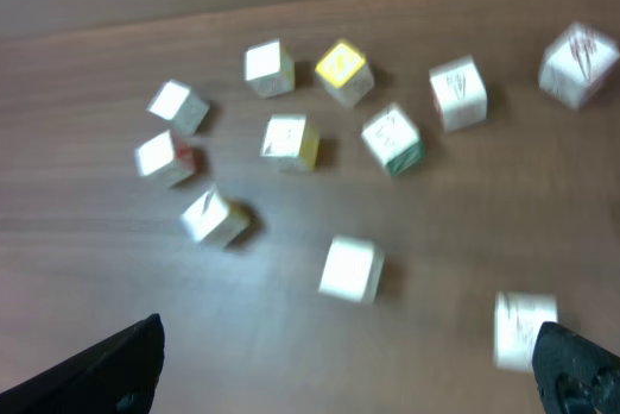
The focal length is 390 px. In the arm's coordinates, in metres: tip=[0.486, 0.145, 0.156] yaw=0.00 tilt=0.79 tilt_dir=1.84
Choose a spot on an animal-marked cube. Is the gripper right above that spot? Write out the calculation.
Animal-marked cube: at (581, 57)
Spot straight below the gripper: (416, 335)
Error right in the picture ≈ 0.113 m
Error up in the picture ≈ 0.161 m
Picture right, in the arm's axes = (cos(yaw), sin(yaw)) = (cos(0.00), sin(0.00)) = (1.000, 0.000)
Picture up, in the arm's axes = (-sin(yaw), cos(yaw)) = (0.000, 1.000)
Move = error right × picture right + error up × picture up = 0.113 × (1.000, 0.000) + 0.161 × (0.000, 1.000) = (0.113, 0.161) m
Goal = tip + move = (0.486, 0.145) + (0.113, 0.161) = (0.599, 0.306) m
Length of the move = √(0.113² + 0.161²) = 0.197 m
Lined up (within 0.02 m)? 0.197 ≥ 0.02, so no
